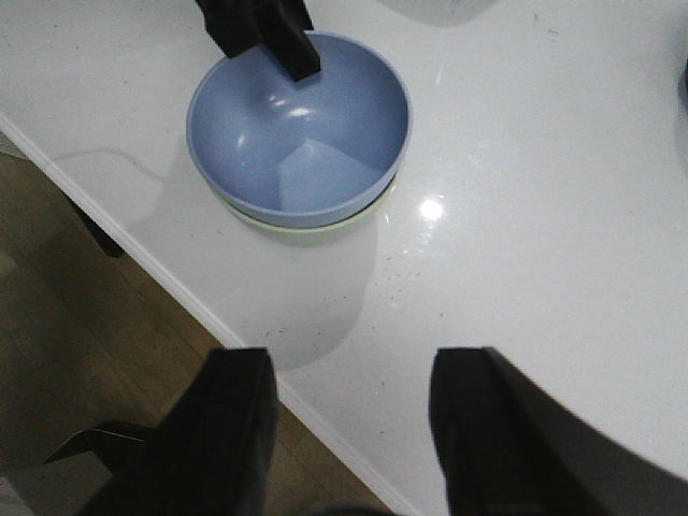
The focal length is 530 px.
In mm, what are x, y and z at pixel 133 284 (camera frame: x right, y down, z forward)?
(-447, 84, 1149)

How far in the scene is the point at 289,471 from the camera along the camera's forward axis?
0.973 m

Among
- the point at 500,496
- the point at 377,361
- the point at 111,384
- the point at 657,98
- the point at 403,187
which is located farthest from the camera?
the point at 111,384

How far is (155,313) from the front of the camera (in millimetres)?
1121

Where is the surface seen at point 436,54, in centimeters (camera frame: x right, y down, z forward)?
(8.5, -16.9, 46.9)

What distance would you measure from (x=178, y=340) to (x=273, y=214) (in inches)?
34.24

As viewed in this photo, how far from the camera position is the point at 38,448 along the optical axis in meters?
0.995

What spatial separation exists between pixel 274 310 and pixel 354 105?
15.5 cm

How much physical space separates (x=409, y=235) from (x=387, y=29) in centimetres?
21.3

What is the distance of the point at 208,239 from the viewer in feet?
1.242

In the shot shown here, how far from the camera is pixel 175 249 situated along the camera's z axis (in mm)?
374

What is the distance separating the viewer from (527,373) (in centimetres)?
33.9

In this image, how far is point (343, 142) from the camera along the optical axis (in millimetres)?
389

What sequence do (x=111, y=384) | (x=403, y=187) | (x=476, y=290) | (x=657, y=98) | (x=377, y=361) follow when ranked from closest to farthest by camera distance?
(x=377, y=361) → (x=476, y=290) → (x=403, y=187) → (x=657, y=98) → (x=111, y=384)

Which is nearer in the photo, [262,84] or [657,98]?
[262,84]

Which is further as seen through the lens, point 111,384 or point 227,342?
point 111,384

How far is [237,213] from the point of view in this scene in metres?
0.330

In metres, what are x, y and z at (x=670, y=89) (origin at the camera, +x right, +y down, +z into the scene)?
(0.282, -0.133, 0.457)

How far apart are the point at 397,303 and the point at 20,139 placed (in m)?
0.317

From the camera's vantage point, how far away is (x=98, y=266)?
1168 mm

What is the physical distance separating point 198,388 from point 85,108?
0.404 m

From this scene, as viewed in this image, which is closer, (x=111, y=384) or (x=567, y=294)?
(x=567, y=294)

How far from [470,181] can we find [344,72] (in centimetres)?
12.7
